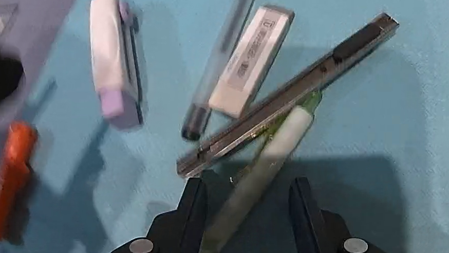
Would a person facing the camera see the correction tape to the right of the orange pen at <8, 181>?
No
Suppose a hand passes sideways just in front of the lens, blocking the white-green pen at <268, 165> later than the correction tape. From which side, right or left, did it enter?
Left
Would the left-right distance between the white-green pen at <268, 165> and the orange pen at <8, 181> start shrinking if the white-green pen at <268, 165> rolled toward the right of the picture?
No
